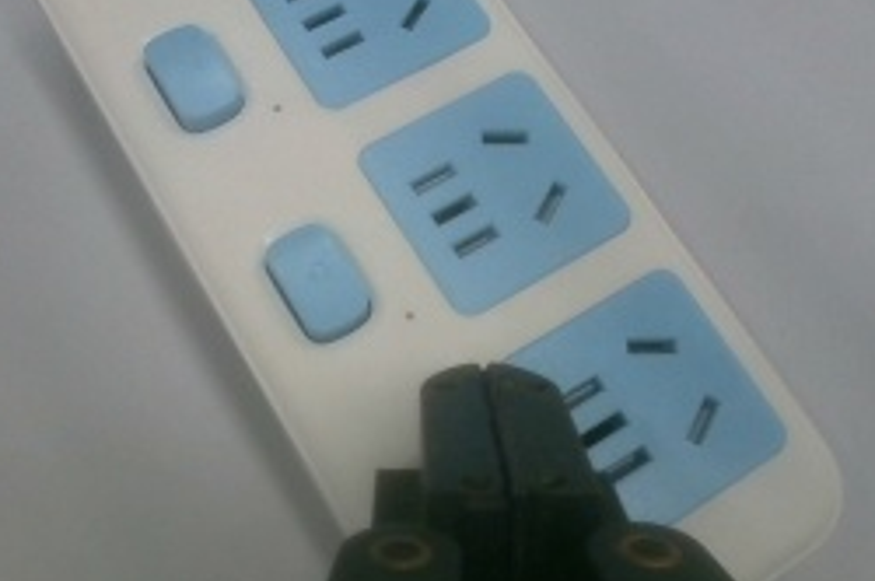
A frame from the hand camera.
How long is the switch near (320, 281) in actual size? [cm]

It's about 1.9 cm long.

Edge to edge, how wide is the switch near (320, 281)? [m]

Roughly 0.013 m.

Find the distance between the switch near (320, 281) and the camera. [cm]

11.8 cm, roughly.

